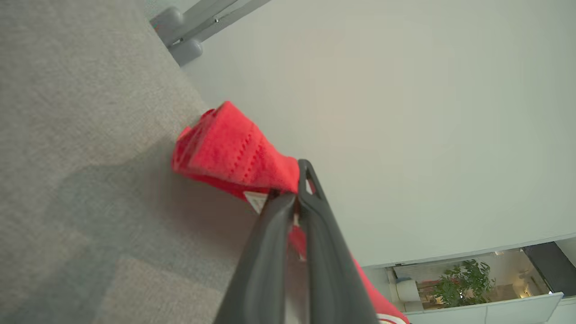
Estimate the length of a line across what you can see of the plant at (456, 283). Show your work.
True span: about 91.3 cm
Edges: (435, 286), (494, 279)
Span in the image = sqrt((494 - 435)^2 + (286 - 279)^2) = 59 px
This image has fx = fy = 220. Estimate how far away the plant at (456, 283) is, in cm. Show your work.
Distance from the camera = focal length * true span / span in the image = 220 * 91.3 / 59 = 340.4 cm
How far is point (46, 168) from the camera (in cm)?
9.4
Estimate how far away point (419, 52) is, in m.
0.417
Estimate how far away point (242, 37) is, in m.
0.446
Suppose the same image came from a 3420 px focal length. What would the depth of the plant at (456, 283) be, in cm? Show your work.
Distance from the camera = focal length * true span / span in the image = 3420 * 91.3 / 59 = 5292.3 cm
